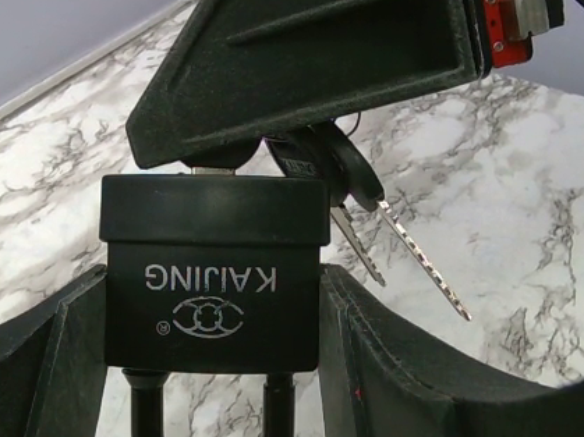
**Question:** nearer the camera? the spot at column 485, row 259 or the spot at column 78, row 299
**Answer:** The spot at column 78, row 299 is nearer.

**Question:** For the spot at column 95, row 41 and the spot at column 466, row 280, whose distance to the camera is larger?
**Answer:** The spot at column 95, row 41 is the more distant one.

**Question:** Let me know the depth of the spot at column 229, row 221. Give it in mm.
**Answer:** 123 millimetres or so.

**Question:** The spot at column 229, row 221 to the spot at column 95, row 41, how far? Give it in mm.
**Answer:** It comes to 617 millimetres.

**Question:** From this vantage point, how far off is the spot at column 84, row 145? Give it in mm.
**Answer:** The spot at column 84, row 145 sits about 509 millimetres away.

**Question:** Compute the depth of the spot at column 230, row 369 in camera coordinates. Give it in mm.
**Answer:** About 128 millimetres.

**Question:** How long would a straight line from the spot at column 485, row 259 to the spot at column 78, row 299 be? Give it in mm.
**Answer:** Roughly 365 millimetres in a straight line.

